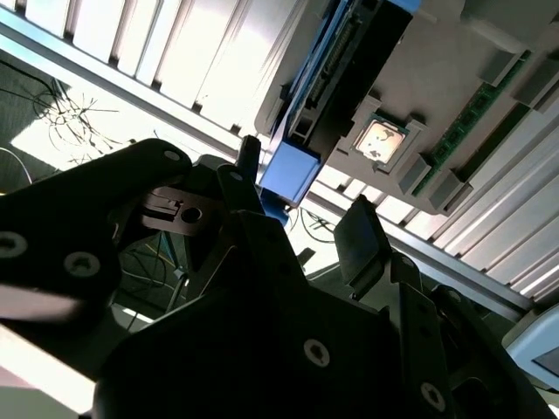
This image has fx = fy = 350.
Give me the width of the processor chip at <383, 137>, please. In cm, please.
around 3.3cm
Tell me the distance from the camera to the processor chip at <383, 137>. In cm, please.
around 29.9cm
